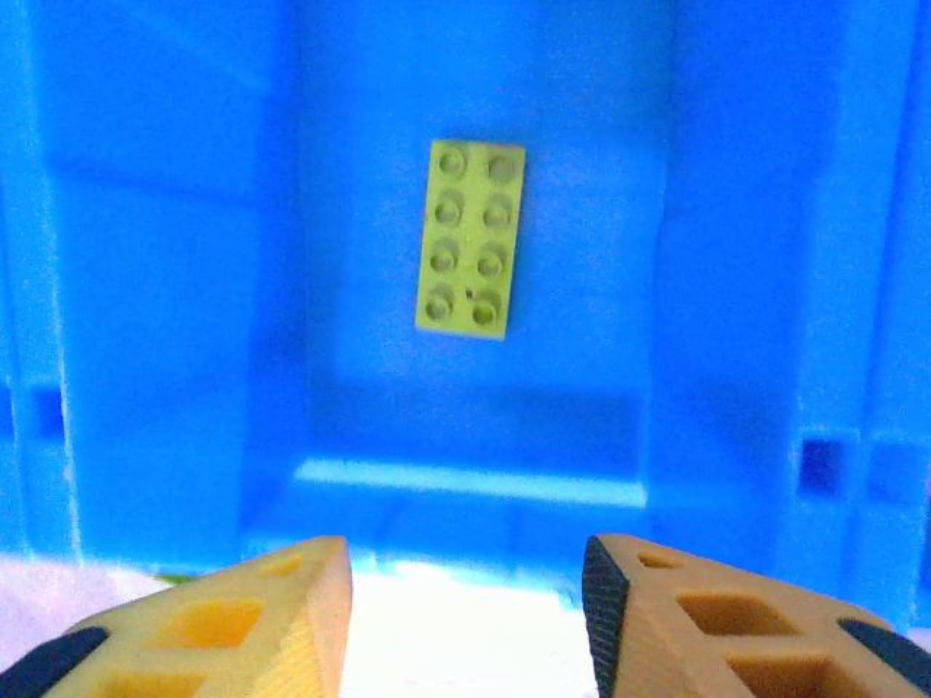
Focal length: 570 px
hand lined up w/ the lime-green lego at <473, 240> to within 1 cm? no
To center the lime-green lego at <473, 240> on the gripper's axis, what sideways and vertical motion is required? right: 3 mm and up: 20 mm
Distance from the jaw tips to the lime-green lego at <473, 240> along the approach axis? around 123 mm
